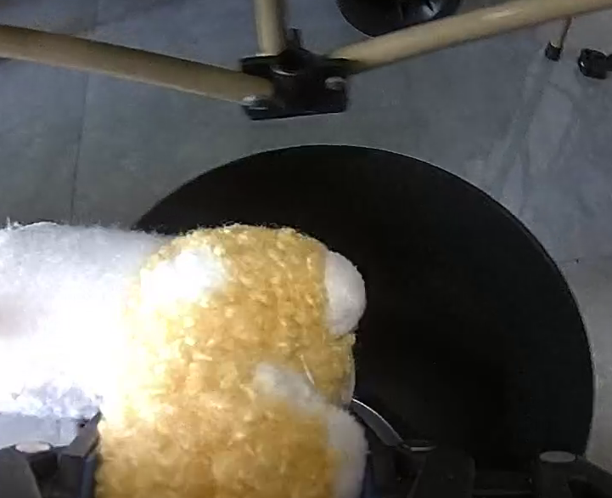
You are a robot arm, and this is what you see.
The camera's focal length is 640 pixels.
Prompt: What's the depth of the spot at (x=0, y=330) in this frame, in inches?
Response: 5

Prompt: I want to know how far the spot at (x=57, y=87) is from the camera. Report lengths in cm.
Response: 72

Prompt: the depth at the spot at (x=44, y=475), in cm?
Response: 9

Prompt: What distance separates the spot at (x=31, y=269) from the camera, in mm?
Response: 139

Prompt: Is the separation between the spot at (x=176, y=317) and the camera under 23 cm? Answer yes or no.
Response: yes

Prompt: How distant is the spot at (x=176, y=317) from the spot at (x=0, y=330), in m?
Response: 0.04

